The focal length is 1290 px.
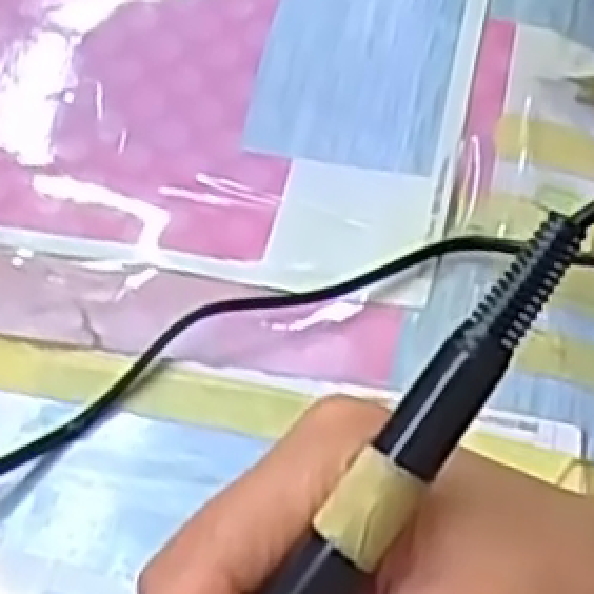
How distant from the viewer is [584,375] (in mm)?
400

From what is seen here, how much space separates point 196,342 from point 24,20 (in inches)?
6.13

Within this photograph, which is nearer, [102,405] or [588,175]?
[102,405]

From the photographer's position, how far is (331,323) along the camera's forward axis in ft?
1.339

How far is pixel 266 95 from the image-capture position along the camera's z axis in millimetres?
456

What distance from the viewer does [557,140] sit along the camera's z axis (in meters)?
0.448

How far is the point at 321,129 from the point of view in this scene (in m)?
0.450

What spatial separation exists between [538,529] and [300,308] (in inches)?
6.32

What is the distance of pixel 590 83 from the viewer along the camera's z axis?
1.509 ft

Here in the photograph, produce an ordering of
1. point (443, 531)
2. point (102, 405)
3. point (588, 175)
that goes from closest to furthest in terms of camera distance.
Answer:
1. point (443, 531)
2. point (102, 405)
3. point (588, 175)

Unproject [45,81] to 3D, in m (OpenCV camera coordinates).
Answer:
(-0.092, -0.078, 0.463)

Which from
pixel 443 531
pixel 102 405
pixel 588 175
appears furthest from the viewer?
pixel 588 175

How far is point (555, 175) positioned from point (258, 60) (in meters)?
0.114

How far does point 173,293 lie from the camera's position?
1.384 ft

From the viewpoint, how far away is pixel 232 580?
250 millimetres

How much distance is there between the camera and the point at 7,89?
18.30 inches

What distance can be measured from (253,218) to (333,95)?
56mm

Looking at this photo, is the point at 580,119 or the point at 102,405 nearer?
the point at 102,405

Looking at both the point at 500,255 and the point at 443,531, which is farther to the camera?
the point at 500,255

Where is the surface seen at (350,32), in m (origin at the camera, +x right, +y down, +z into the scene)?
(0.020, -0.097, 0.467)

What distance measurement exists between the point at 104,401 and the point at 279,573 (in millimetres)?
151

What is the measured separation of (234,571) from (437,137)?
9.16 inches

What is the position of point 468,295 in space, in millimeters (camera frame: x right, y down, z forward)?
(55, -1, 416)
